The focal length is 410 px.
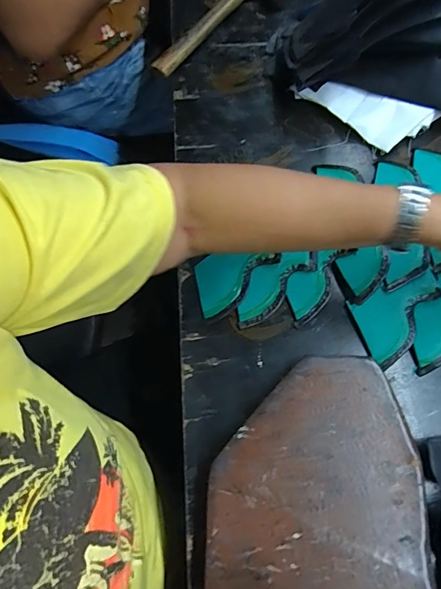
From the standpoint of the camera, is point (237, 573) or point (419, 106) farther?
point (419, 106)

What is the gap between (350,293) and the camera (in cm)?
41.2

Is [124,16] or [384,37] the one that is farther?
[124,16]

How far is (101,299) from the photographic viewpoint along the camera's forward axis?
0.308 metres

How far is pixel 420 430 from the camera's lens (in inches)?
14.41

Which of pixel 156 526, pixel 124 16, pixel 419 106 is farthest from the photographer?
pixel 124 16

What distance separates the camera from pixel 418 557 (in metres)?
0.316

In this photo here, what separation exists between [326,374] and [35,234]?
0.871 ft

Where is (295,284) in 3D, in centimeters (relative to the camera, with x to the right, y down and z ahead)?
(7.9, -1.2, 41.5)

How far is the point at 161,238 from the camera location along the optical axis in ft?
0.971

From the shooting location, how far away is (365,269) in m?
0.401

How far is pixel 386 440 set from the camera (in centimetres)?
34.7

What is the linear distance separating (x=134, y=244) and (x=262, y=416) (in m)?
0.191

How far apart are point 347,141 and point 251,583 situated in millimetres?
458

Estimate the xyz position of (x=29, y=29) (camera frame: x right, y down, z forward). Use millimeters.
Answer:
(-213, -299, 462)

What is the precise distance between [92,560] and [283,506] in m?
0.153

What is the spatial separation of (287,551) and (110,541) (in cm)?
14.1

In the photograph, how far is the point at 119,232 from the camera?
0.262 meters

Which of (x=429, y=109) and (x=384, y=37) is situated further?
(x=429, y=109)

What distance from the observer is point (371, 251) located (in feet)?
1.318

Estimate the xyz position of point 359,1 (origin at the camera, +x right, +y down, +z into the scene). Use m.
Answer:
(0.154, -0.326, 0.420)

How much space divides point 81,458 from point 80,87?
2.182ft

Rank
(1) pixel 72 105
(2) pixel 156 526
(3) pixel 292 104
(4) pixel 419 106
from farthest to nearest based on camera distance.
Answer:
(1) pixel 72 105, (3) pixel 292 104, (4) pixel 419 106, (2) pixel 156 526
